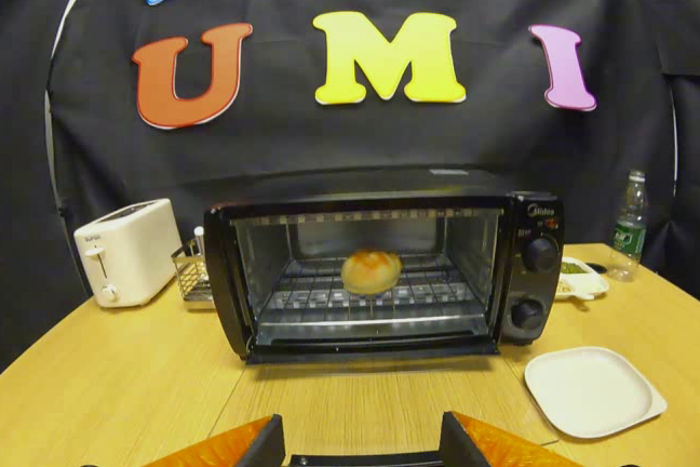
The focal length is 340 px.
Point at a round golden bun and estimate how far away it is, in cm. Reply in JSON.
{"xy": [372, 267], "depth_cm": 38.2}
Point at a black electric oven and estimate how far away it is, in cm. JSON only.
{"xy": [468, 229], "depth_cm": 38.1}
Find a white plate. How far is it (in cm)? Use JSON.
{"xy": [593, 394], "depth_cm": 26.7}
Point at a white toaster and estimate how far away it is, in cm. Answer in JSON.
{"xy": [128, 240], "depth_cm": 44.5}
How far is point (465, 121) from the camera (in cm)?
67.3
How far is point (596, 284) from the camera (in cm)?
45.8
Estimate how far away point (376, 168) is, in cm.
70.5
